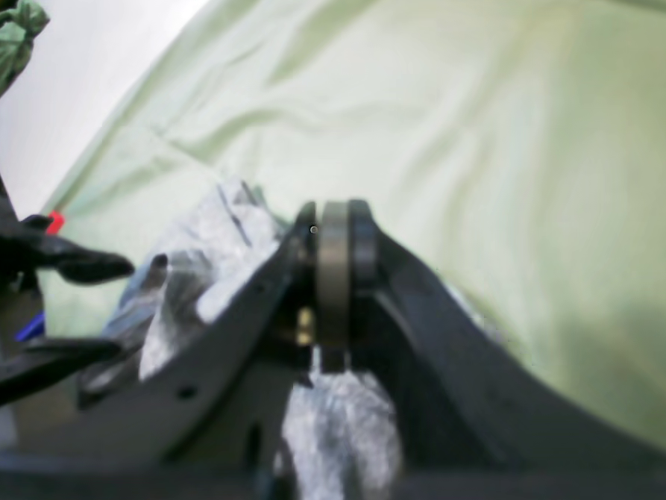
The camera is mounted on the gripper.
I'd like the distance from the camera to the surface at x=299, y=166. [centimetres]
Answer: 31.6 centimetres
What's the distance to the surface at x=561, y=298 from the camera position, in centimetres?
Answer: 18.7 centimetres
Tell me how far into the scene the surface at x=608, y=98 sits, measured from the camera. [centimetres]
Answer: 21.6 centimetres
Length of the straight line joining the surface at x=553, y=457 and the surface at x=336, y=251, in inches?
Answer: 2.2 inches
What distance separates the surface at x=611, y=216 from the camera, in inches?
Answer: 7.5 inches
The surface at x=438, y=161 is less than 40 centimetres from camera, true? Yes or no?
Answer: Yes
